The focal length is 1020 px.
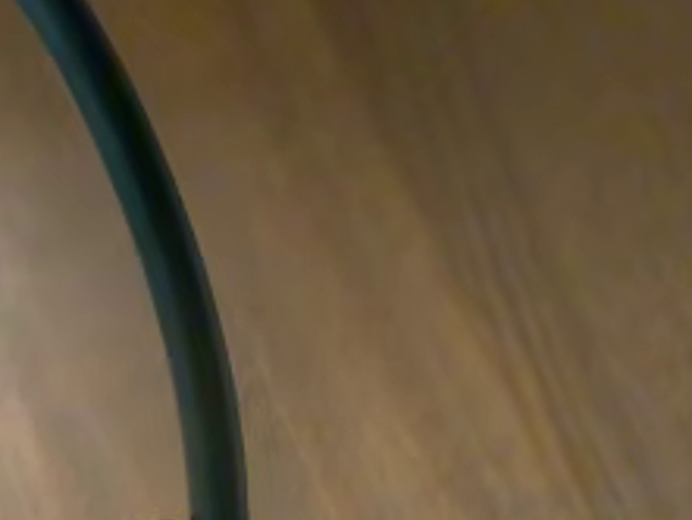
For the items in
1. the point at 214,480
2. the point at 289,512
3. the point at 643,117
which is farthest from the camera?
the point at 643,117

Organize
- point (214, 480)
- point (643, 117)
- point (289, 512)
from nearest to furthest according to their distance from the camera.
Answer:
point (214, 480)
point (289, 512)
point (643, 117)

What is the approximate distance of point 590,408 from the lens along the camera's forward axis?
484 millimetres

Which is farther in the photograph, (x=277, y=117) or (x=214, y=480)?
(x=277, y=117)

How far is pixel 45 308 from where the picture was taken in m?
0.469

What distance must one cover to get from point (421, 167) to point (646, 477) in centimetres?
17.5

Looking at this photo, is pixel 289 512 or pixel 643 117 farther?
pixel 643 117

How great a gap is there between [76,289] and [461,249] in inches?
7.18

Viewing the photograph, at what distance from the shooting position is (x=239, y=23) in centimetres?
49.3

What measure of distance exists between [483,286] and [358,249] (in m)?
0.061

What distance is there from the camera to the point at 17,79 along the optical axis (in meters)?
0.481

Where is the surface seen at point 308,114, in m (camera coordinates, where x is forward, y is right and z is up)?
(0.490, -0.019, 0.070)

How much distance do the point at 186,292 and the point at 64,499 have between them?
1.308 ft

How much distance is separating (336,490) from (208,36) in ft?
0.735

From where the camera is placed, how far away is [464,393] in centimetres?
48.0

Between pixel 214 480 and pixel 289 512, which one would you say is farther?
pixel 289 512

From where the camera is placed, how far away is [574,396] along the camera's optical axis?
0.484 m

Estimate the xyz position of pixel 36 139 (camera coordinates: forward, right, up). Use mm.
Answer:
(478, -151, 58)

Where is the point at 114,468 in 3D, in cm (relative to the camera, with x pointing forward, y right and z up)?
(46.3, -10.7, -9.6)

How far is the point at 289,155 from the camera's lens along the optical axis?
0.487 meters

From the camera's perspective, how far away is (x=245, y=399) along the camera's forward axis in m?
0.471

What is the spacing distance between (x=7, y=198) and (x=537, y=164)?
25.4cm

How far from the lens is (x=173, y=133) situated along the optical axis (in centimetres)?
48.4
